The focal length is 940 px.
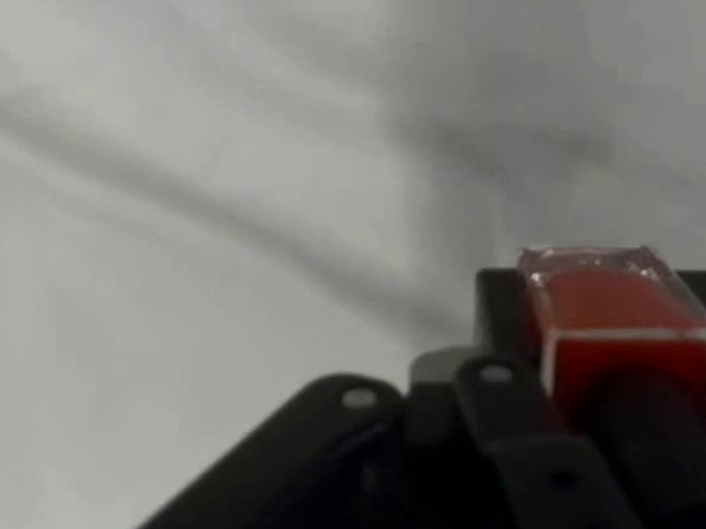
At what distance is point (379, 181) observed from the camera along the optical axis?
0.671 ft

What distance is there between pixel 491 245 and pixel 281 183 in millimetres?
48

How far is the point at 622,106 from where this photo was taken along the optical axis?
191 millimetres

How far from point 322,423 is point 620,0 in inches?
4.56

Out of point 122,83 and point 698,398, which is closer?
point 698,398

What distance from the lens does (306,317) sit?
0.711ft

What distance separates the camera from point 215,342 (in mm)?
222

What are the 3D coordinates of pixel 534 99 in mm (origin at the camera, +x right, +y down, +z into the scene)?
(38, -35, 194)

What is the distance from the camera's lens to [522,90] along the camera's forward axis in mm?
194

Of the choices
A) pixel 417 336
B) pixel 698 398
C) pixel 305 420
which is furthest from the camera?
pixel 417 336

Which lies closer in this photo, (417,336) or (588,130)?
(588,130)

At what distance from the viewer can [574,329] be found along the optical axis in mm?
139

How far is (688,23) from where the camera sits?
0.184 m

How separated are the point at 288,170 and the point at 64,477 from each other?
0.096 meters

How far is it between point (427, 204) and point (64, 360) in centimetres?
9.4

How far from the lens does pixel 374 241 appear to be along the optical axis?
0.685ft

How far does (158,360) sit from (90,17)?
7.9cm

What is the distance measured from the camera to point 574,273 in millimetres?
161

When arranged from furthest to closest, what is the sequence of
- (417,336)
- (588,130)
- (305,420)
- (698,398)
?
(417,336)
(588,130)
(698,398)
(305,420)

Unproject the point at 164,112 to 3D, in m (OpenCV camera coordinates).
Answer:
(-0.041, -0.033, 0.207)

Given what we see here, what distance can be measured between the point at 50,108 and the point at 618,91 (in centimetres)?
12.3

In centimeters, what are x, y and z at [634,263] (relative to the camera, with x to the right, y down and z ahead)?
(5.1, 0.0, 16.8)

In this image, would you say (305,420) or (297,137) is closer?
(305,420)
